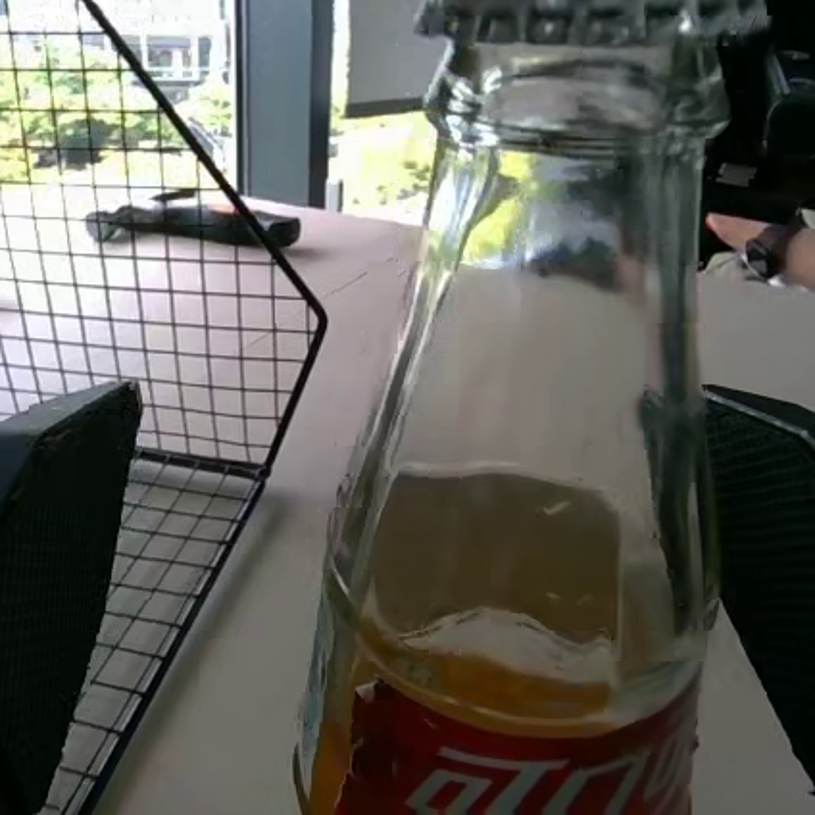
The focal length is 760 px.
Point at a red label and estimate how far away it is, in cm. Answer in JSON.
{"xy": [512, 767], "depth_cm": 8.4}
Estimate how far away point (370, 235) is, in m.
0.623
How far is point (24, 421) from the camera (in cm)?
7.8
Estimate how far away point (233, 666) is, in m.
0.218
